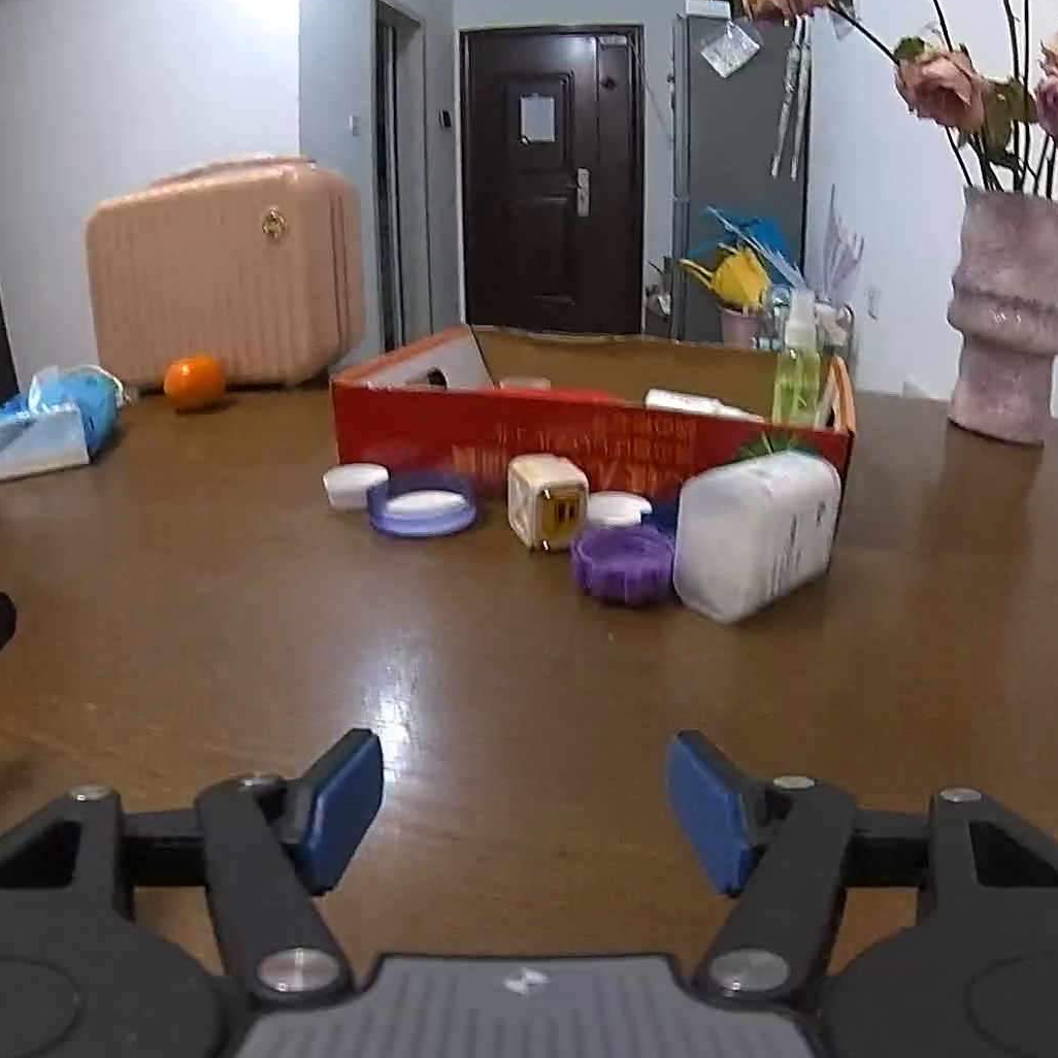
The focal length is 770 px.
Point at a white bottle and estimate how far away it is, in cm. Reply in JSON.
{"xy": [758, 525], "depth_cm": 32.8}
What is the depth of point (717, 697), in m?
0.299
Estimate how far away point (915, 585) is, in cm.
37.9
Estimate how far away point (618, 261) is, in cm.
465.0
